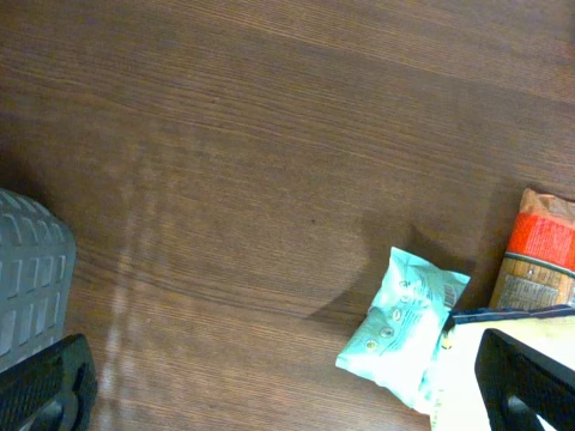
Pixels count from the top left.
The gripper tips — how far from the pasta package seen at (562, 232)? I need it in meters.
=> 0.363m
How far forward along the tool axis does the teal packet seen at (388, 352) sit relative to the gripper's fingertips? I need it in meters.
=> 0.179m
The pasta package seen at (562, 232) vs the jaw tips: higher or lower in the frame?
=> higher
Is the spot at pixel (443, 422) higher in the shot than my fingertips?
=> no
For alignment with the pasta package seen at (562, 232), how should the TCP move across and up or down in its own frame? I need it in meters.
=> right 0.253m, down 0.097m
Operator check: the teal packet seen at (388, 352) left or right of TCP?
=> right
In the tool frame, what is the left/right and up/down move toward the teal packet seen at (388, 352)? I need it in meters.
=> right 0.088m, down 0.182m
